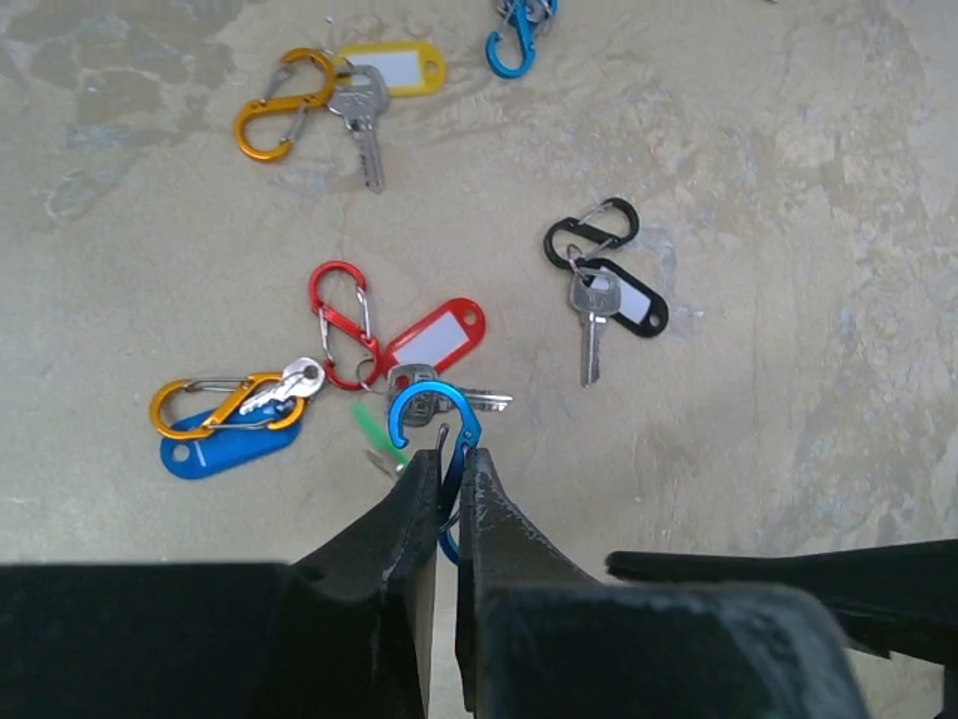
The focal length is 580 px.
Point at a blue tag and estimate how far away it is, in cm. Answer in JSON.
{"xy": [228, 448], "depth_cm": 20.8}
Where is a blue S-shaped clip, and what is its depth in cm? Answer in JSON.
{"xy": [467, 441], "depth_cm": 14.4}
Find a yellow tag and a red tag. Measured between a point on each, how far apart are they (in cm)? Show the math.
Yellow tag: pixel (410, 66), depth ≈ 24.8 cm
Red tag: pixel (451, 330), depth ≈ 24.0 cm
Gap across the image ≈ 11.5 cm
Depth gap = 24.8 - 24.0 = 0.8 cm
Total distance = sqrt(gap across the image^2 + depth gap^2) = sqrt(11.5^2 + 0.8^2) = 11.5 cm
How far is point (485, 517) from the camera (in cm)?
9.7
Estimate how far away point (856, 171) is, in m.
0.329
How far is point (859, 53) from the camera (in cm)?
34.2
